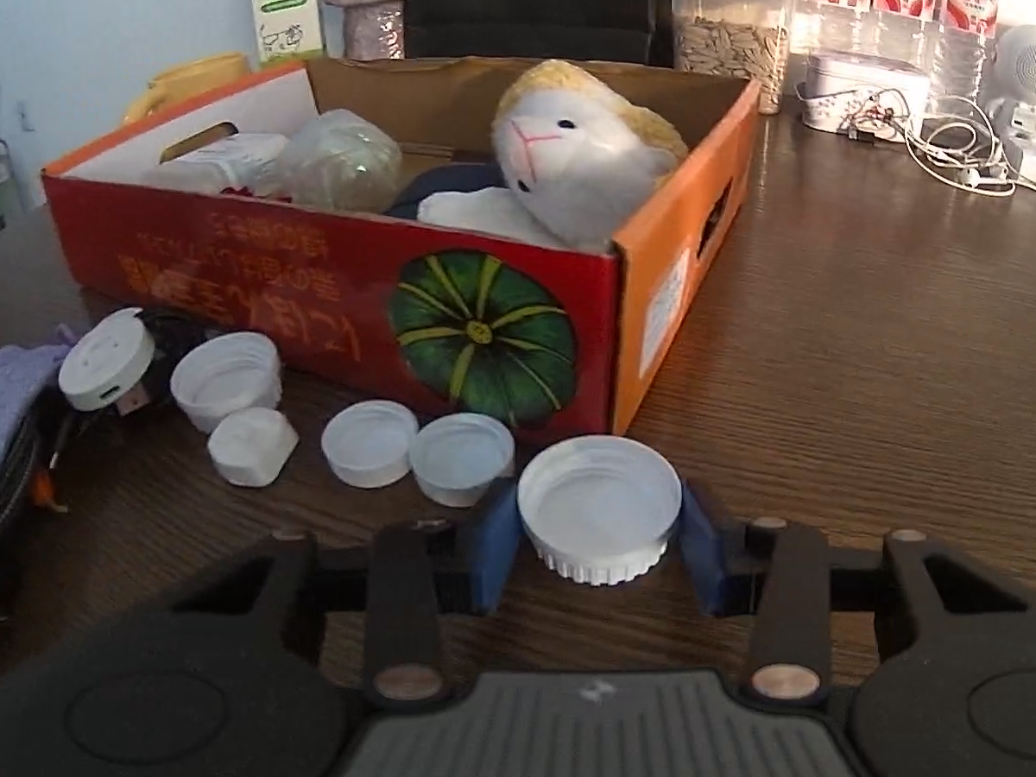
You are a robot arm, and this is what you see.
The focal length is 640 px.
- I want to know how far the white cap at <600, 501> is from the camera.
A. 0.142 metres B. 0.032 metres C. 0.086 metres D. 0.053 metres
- A
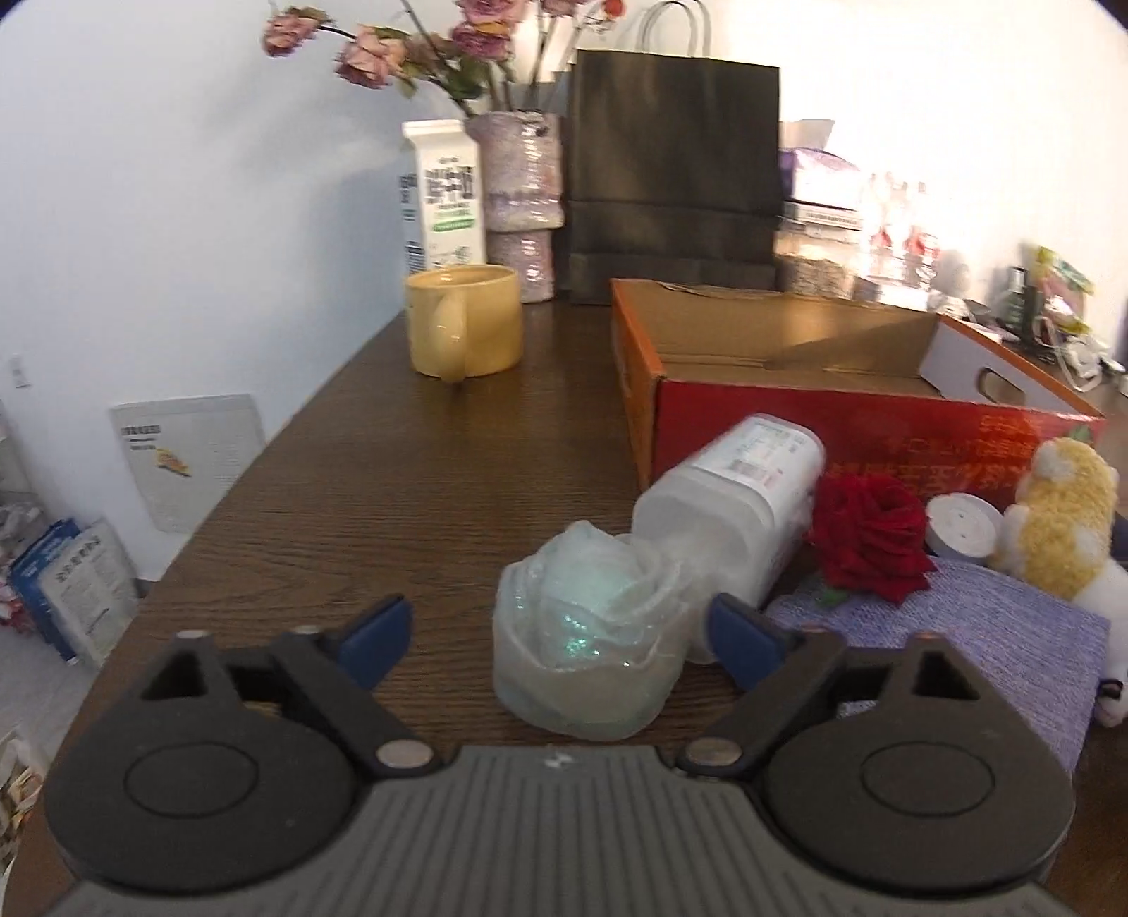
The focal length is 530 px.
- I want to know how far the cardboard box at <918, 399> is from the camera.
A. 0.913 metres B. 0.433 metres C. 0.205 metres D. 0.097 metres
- C
